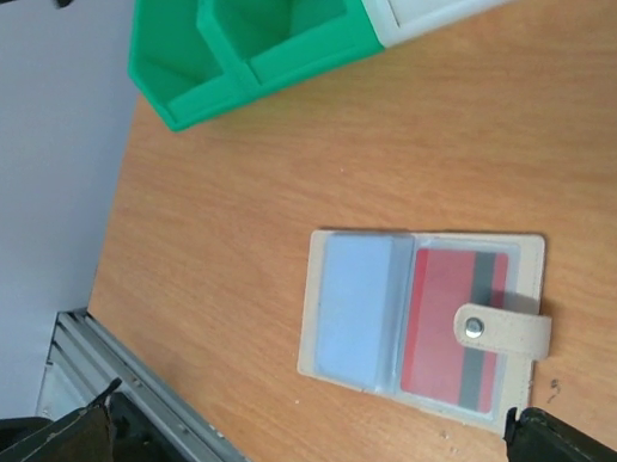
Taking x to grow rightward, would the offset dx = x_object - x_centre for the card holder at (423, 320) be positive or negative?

Positive

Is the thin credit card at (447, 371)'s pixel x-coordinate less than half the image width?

No

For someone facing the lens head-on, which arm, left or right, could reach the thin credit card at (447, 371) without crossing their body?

Left

